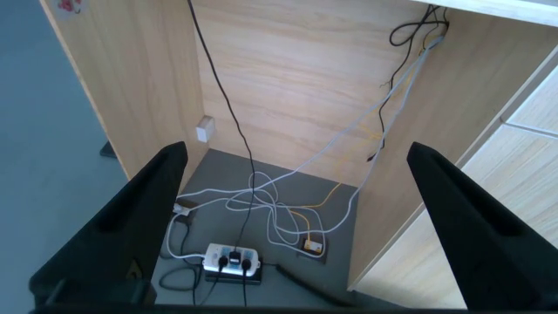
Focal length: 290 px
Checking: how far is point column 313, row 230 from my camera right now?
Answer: 1088 millimetres
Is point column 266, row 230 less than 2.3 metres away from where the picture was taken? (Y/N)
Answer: Y
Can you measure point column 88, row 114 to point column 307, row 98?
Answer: 1213 millimetres
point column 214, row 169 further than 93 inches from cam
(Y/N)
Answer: N
